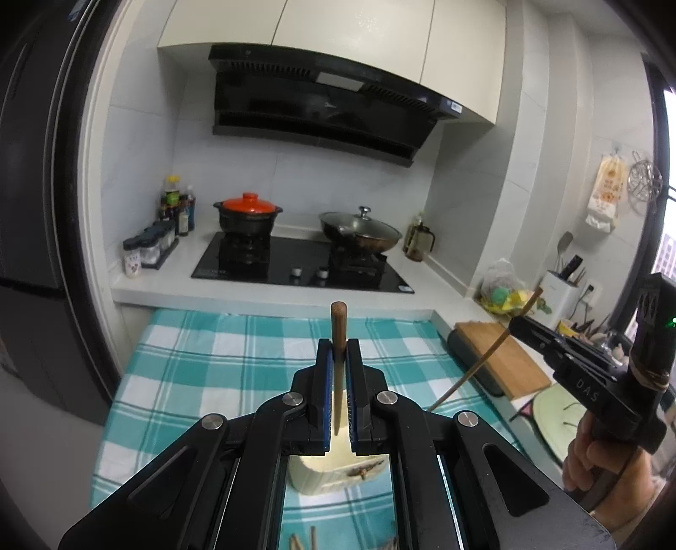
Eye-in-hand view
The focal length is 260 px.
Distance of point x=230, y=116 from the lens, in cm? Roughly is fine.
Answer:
82
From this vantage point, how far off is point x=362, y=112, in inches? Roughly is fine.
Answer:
34
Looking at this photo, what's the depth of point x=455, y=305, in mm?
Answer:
900
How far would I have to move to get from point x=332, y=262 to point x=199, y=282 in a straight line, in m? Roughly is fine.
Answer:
0.50
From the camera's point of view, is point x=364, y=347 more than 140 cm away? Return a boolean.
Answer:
False
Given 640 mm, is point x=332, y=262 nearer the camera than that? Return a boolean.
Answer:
False
